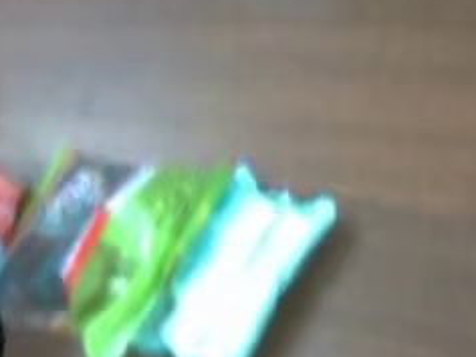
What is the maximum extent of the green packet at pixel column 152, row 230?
Approx. 12.4 centimetres
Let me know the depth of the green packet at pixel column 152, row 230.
Approx. 41.4 centimetres
